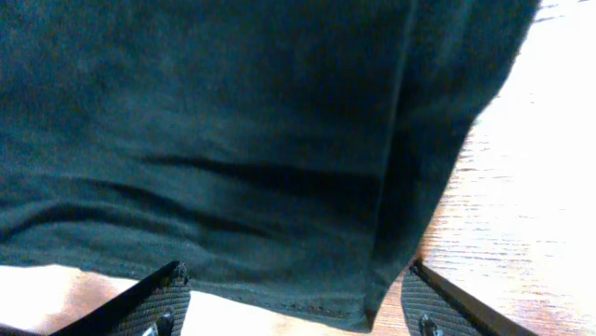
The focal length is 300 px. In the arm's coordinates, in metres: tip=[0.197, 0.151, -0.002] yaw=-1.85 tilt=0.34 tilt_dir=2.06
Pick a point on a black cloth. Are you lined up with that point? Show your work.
Black cloth: at (233, 131)
Where the gripper would land: (299, 263)
Offset right in the image ≈ -0.020 m
Offset up in the image ≈ 0.044 m
Image right, in the arm's axes = (cos(yaw), sin(yaw)) = (cos(-1.85), sin(-1.85)) = (-0.276, -0.961)
Image up, in the arm's axes = (-sin(yaw), cos(yaw)) = (0.961, -0.276)
Move = offset right × image right + offset up × image up = -0.020 × (-0.276, -0.961) + 0.044 × (0.961, -0.276) = (0.048, 0.007) m
New position = tip + move = (0.197, 0.151) + (0.048, 0.007) = (0.245, 0.158) m
Length of the move = √(0.048² + 0.007²) = 0.049 m
Lined up (within 0.02 m)? 0.049 ≥ 0.02, so no
